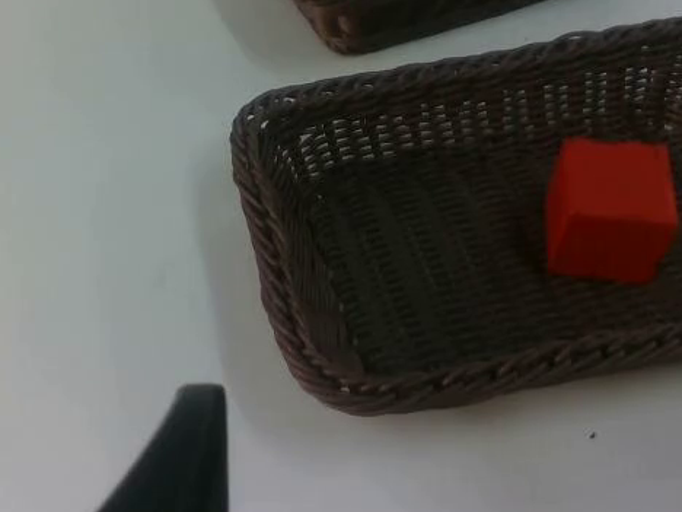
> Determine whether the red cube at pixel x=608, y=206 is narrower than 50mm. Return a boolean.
false
